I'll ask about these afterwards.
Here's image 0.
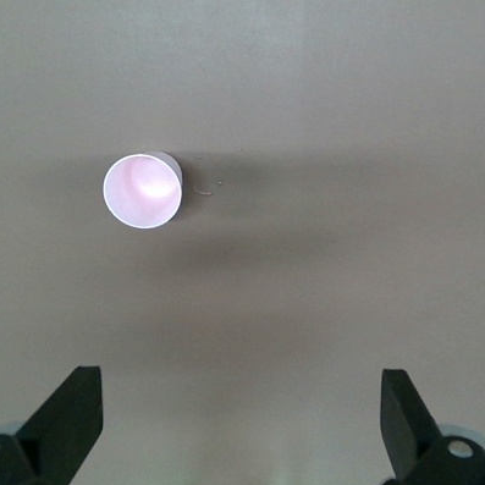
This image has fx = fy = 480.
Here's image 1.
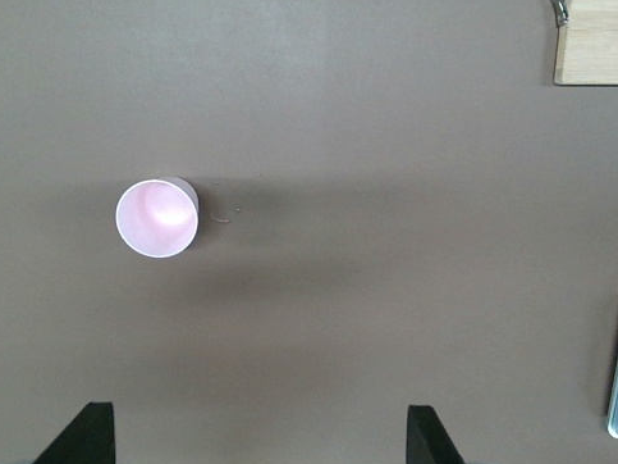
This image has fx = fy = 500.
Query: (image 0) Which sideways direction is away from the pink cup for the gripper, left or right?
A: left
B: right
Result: B: right
